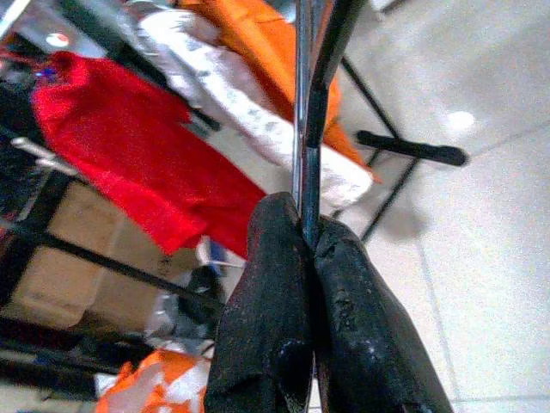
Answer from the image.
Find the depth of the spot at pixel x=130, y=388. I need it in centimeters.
About 90.4 centimeters from the camera.
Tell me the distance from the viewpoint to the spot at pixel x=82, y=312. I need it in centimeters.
Roughly 107.5 centimeters from the viewpoint.
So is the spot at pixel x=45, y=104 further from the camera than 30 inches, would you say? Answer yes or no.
no
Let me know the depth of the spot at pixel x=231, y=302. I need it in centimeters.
Estimated at 6.4 centimeters.
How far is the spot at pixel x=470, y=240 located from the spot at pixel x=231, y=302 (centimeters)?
It comes to 87.9 centimeters.
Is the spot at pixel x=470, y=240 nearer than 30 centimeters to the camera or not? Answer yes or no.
no
